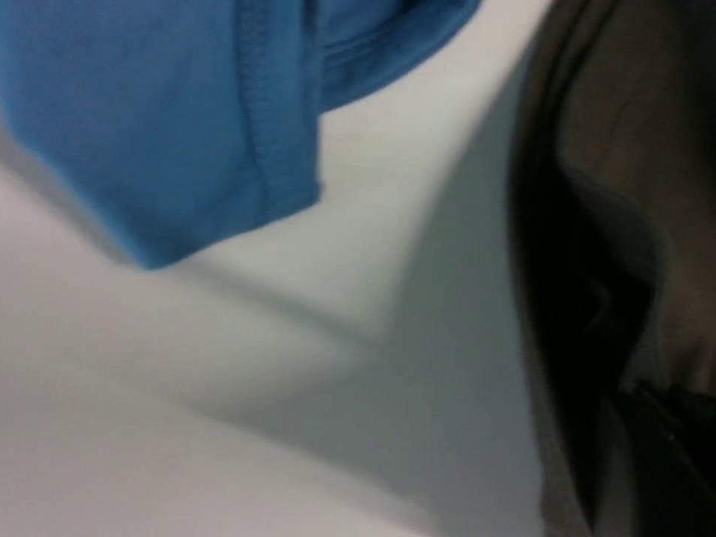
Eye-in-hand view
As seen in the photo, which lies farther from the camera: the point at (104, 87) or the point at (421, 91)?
The point at (421, 91)

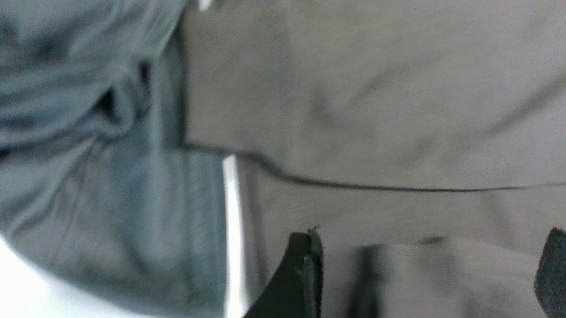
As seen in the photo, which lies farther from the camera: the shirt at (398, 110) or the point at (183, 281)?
The shirt at (398, 110)

